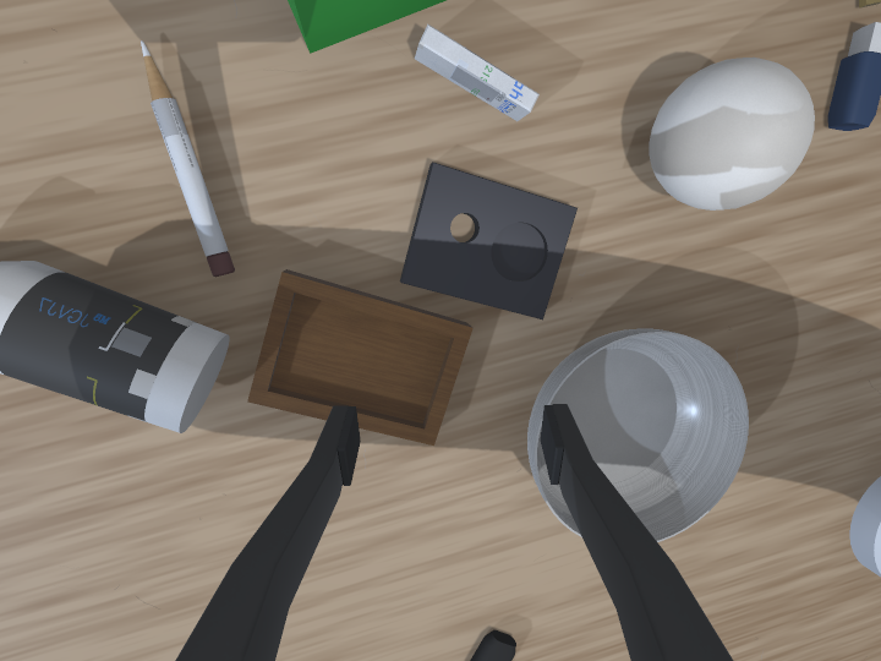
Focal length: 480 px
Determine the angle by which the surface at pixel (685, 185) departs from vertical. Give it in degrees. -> 11°.
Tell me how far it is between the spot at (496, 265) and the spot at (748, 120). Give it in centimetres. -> 12.7 cm.
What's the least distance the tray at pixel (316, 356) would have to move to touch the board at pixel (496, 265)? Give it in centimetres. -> 1.1 cm.
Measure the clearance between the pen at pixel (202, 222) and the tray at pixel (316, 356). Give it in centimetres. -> 2.3 cm.
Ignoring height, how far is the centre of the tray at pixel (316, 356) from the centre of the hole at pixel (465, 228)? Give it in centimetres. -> 8.8 cm.
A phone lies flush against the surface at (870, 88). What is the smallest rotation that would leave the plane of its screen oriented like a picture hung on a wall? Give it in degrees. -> 90°.
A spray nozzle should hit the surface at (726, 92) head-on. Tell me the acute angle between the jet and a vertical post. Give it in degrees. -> 48°.
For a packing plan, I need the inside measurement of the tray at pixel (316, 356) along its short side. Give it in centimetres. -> 5.3 cm.
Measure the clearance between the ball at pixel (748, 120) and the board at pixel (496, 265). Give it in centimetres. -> 4.1 cm.
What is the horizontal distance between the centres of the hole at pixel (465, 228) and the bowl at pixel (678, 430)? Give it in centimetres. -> 14.5 cm.
